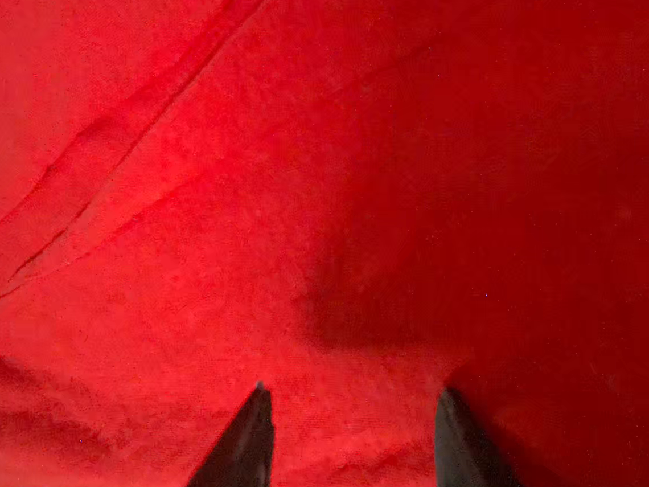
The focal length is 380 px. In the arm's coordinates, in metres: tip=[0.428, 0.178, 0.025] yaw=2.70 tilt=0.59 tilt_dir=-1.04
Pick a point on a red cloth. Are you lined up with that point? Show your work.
Red cloth: at (305, 105)
Going straight down, the gripper lands at: (366, 388)
Error right in the image ≈ -0.017 m
Error up in the image ≈ 0.069 m
Image right, in the arm's axes = (cos(yaw), sin(yaw)) = (cos(2.70), sin(2.70)) = (-0.904, 0.427)
Image up, in the arm's axes = (-sin(yaw), cos(yaw)) = (-0.427, -0.904)
Move = error right × image right + error up × image up = -0.017 × (-0.904, 0.427) + 0.069 × (-0.427, -0.904) = (-0.014, -0.070) m
Target = tip + move = (0.428, 0.178) + (-0.014, -0.070) = (0.414, 0.108) m
Length of the move = √((-0.014)² + (-0.070)²) = 0.071 m
Lined up (within 0.02 m)? 0.071 ≥ 0.02, so no
